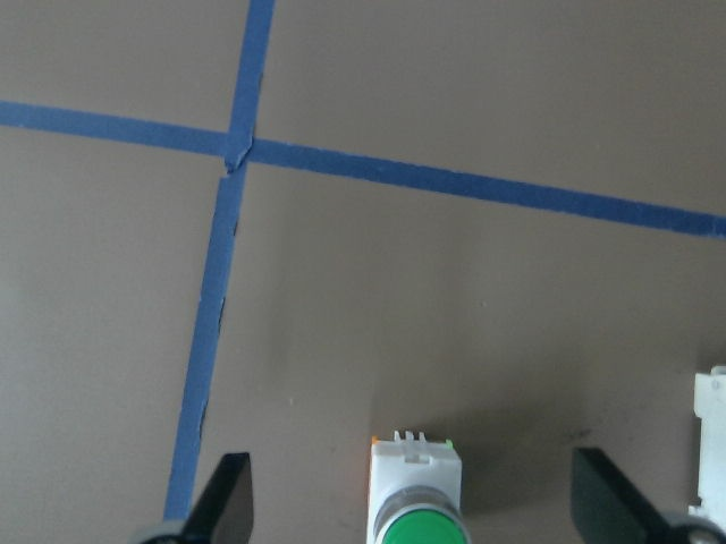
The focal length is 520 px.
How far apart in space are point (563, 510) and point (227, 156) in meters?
0.195

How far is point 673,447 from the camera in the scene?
0.689ft

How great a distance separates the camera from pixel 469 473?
0.208m

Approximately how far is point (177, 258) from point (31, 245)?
5.9 centimetres

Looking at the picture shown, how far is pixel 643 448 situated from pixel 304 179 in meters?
0.174

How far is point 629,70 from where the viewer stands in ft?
0.707

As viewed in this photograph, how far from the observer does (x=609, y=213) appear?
8.39 inches

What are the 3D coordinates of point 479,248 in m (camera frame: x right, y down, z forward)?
(0.044, -0.008, 0.212)

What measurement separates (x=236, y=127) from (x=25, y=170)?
0.284 feet

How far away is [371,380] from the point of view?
209 millimetres

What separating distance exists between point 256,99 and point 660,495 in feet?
0.748

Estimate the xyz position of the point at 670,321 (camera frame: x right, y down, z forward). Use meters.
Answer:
(0.122, 0.021, 0.212)

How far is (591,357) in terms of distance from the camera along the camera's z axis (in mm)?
211

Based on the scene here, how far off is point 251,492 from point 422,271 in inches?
4.13

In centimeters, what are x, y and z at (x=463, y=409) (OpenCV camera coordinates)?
(3.7, 5.6, 20.9)

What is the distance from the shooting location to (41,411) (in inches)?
8.14

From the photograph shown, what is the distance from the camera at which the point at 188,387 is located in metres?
0.208

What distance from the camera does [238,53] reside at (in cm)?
21.3
